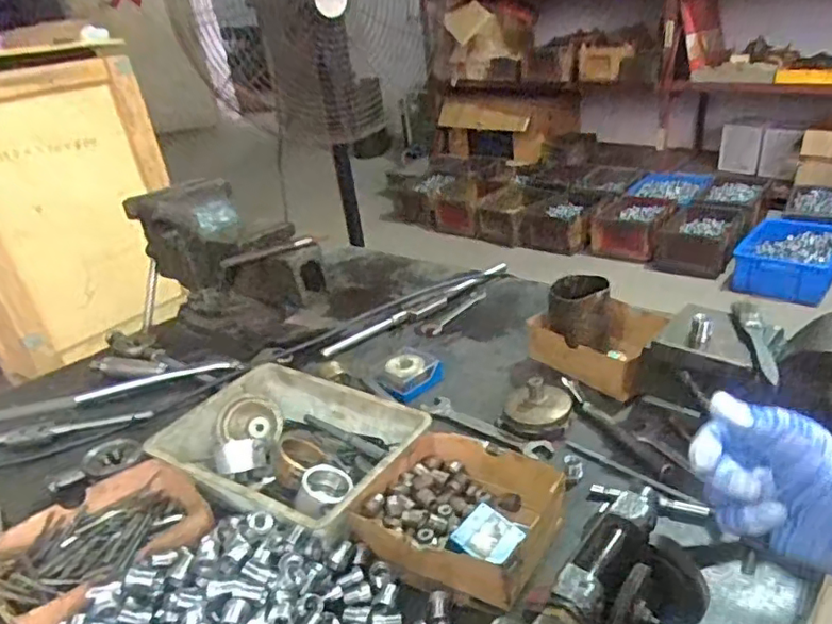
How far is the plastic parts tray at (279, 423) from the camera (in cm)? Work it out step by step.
Edges: (144, 451), (430, 419)
True size: about 29.8 cm
Size in the image = sqrt((430 - 144)^2 + (451 - 419)^2) = 288 px
Focal length: about 630 px
Depth = focal length * true size / size in the image = 630 * 29.8 / 288 = 65.2 cm
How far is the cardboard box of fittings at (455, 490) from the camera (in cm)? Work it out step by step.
Edges: (368, 487), (550, 549)
True size: about 18.0 cm
Size in the image = sqrt((550 - 368)^2 + (549 - 487)^2) = 192 px
Depth = focal length * true size / size in the image = 630 * 18.0 / 192 = 59.1 cm
